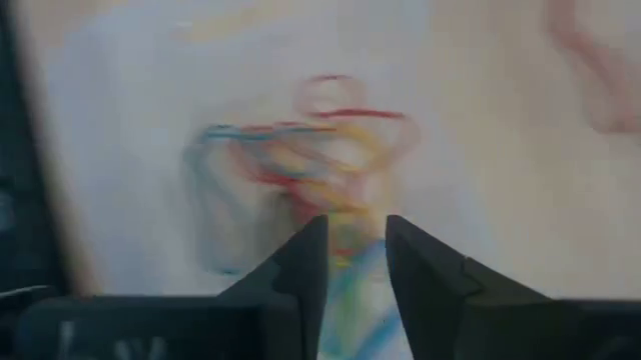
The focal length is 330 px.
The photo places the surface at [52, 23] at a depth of 19.0 centimetres.
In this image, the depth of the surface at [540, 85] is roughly 20.5 centimetres.
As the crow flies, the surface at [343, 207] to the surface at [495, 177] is 9.5 centimetres.
